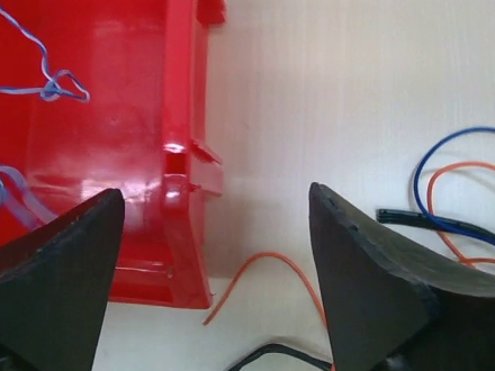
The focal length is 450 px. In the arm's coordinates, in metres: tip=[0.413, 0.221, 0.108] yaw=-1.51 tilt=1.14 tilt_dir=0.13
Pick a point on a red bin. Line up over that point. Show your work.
Red bin: at (122, 2)
Spot straight below the gripper: (242, 216)
Error right in the image ≈ -0.064 m
Error up in the image ≈ 0.118 m
Image right, in the arm's axes = (cos(yaw), sin(yaw)) = (cos(-1.51), sin(-1.51)) = (0.061, -0.998)
Image up, in the arm's axes = (-sin(yaw), cos(yaw)) = (0.998, 0.061)
Move = error right × image right + error up × image up = -0.064 × (0.061, -0.998) + 0.118 × (0.998, 0.061) = (0.114, 0.071) m
New position = tip + move = (0.413, 0.221) + (0.114, 0.071) = (0.527, 0.292) m
Distance to move = √(0.114² + 0.071²) = 0.134 m
Lined up before moving (within 0.02 m)? 0.134 ≥ 0.02, so no
